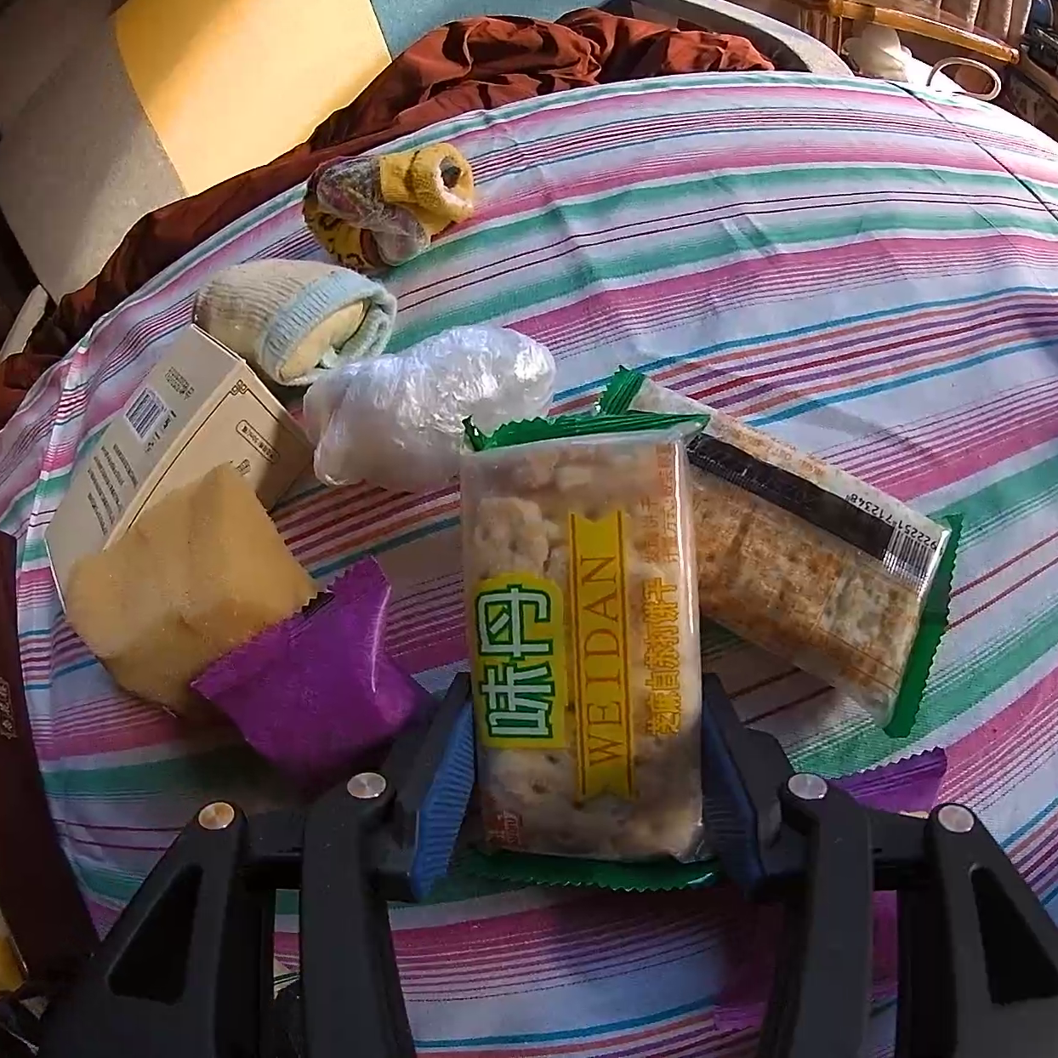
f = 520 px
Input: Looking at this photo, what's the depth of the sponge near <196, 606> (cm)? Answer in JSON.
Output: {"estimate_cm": 9.4}
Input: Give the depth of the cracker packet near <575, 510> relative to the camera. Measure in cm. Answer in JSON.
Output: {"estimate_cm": 10.6}
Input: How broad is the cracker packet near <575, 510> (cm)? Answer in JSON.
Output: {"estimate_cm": 4.7}
